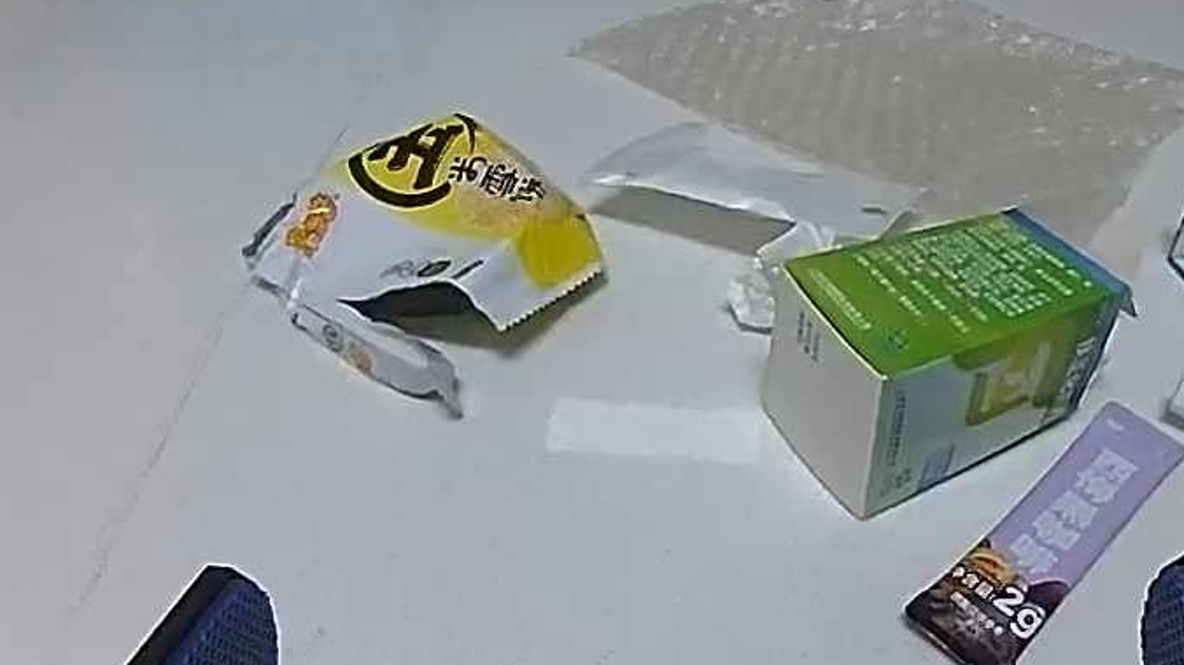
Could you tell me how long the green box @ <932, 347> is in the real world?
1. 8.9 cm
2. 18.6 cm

1. 8.9 cm

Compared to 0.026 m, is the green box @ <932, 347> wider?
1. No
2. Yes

2. Yes

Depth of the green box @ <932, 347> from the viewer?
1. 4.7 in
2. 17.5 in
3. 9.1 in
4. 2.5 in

3. 9.1 in

